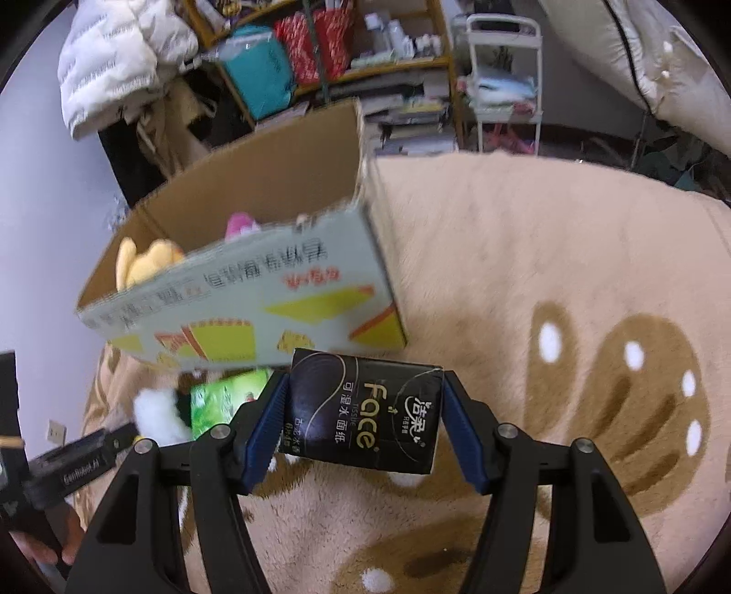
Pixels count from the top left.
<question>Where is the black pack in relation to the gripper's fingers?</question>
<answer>The black pack is between the gripper's two fingers.</answer>
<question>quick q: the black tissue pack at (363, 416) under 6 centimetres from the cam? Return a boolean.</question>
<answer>false</answer>
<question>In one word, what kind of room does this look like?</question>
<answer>Bedroom</answer>
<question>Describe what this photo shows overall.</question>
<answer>A gripper is holding a dark, packaged item with printed lettering above a soft, patterned covering. An open cardboard box with soft toys inside is nearby. Shelves and a small white rack full of household things are in the background.</answer>
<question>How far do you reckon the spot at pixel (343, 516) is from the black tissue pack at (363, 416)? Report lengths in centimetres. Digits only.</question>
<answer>9.5</answer>
